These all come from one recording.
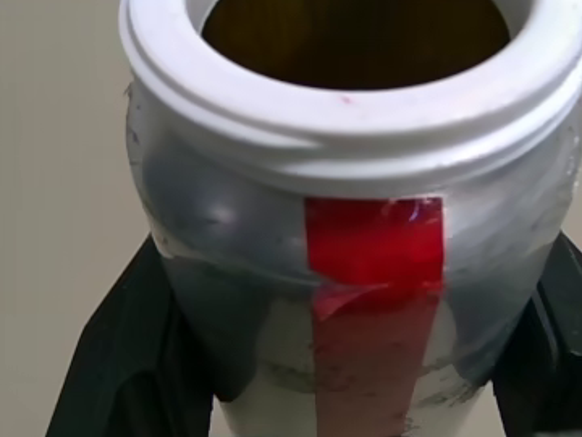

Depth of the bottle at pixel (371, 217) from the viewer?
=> 6.0 cm.
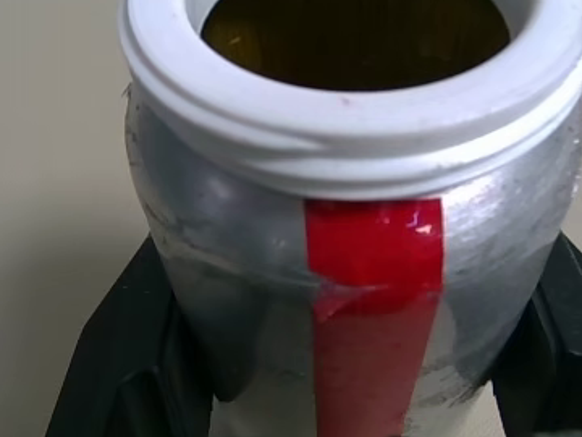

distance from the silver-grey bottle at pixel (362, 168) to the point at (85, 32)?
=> 19.8 cm.
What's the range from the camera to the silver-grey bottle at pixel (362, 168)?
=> 5.6 cm.
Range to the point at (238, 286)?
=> 6.9 cm.
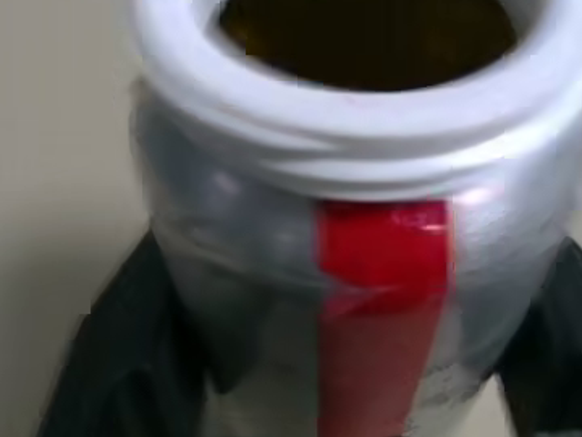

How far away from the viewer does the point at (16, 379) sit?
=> 15.3 cm.
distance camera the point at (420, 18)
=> 8.5 cm.
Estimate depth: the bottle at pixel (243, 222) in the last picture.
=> 6.4 cm.
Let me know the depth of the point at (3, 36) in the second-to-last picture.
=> 22.8 cm.
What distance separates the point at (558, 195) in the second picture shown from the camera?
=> 6.7 cm.
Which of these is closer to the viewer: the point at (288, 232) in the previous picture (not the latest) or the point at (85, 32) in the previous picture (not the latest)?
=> The point at (288, 232) in the previous picture (not the latest).
